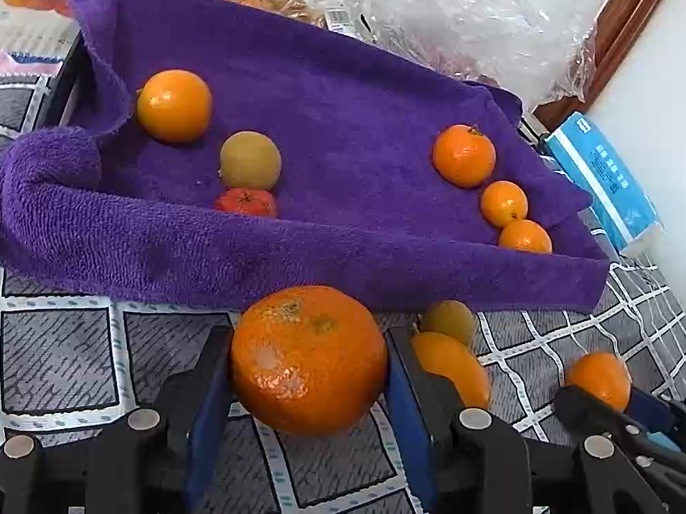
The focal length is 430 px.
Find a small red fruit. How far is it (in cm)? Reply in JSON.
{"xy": [251, 199], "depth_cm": 15.4}
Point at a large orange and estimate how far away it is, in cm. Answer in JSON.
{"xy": [309, 359], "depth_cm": 9.7}
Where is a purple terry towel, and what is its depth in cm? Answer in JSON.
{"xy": [88, 205], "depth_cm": 10.5}
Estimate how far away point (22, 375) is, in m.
0.10
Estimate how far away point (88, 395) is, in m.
0.10
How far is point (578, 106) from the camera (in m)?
0.60
